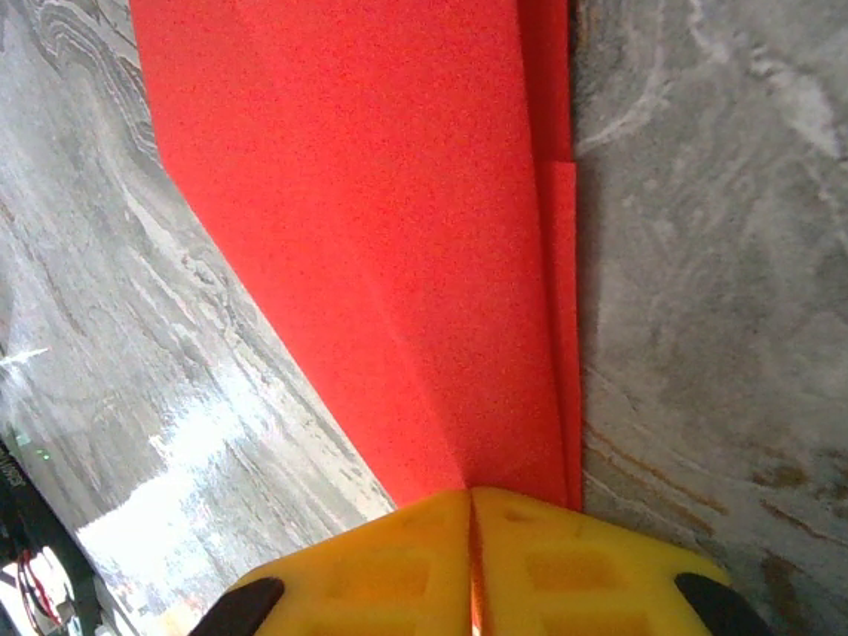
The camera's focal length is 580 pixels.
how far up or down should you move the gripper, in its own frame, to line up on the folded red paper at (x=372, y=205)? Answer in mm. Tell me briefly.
The gripper should go 48 millimeters up.

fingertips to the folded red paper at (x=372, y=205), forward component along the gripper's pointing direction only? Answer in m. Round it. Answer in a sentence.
Only counting the approach direction, the folded red paper at (x=372, y=205) is forward of the fingertip plane by 0.01 meters.

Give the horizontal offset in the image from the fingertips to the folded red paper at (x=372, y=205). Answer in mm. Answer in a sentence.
Compared with the fingertips, the folded red paper at (x=372, y=205) sits off to the side by 16 millimeters left.

